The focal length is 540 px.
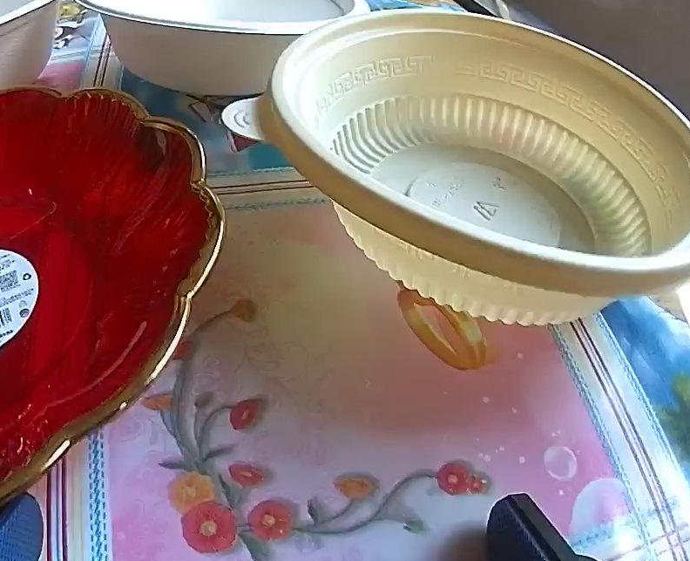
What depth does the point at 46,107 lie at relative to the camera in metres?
0.165

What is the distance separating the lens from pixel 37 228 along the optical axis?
15.6cm

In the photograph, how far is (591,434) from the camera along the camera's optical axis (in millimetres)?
133

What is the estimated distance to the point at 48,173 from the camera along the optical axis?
0.165m

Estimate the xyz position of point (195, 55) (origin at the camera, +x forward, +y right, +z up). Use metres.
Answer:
(0.189, -0.054, 0.088)

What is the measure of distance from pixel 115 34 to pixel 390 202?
152 millimetres

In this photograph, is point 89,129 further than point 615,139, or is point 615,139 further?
point 615,139

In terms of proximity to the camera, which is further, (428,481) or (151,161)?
(151,161)

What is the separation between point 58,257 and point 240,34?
0.335 feet

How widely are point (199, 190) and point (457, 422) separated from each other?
0.091 meters

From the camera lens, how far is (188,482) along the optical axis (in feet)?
0.365

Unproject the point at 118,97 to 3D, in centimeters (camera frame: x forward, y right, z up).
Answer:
(16.6, -7.5, 6.5)

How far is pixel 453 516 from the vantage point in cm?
11.4

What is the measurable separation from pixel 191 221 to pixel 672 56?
116.5 centimetres

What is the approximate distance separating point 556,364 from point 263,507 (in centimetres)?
9.2

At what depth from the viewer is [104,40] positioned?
10.66 inches

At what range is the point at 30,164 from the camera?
0.540 ft

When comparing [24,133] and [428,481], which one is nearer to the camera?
[428,481]

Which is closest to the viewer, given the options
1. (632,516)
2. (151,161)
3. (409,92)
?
(632,516)

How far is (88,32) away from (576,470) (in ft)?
1.093

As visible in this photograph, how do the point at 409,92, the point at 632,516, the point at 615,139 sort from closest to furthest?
the point at 632,516 < the point at 615,139 < the point at 409,92

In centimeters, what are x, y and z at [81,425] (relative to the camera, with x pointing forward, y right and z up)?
(9.2, -5.1, -2.7)

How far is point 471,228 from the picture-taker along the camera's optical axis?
0.105 meters
